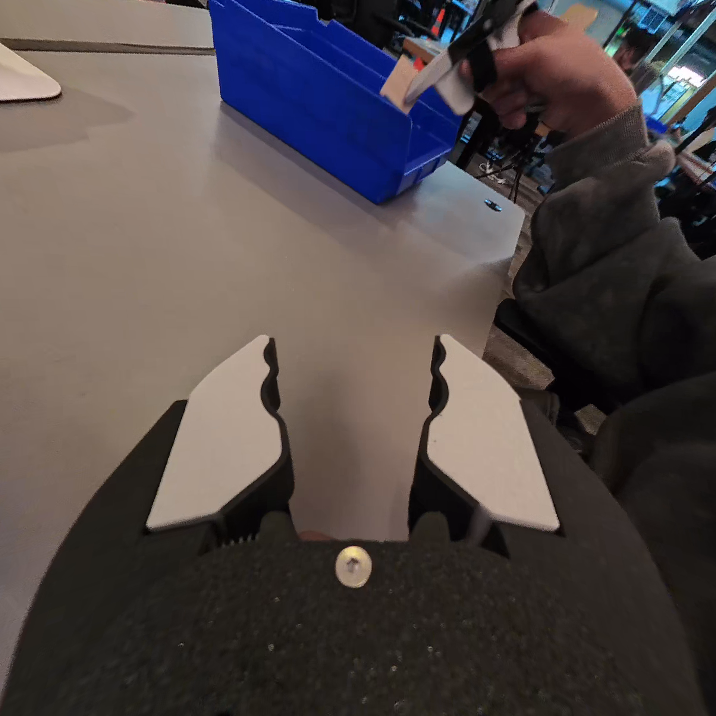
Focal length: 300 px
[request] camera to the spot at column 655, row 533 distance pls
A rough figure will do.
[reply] 20 centimetres
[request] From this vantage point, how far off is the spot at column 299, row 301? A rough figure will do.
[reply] 26 centimetres
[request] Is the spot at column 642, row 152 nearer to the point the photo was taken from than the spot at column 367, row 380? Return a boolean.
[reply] false
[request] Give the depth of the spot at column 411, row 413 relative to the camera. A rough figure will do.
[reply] 23 centimetres
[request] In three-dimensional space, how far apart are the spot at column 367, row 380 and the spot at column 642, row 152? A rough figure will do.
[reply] 34 centimetres
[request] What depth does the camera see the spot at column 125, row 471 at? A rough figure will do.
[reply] 7 centimetres
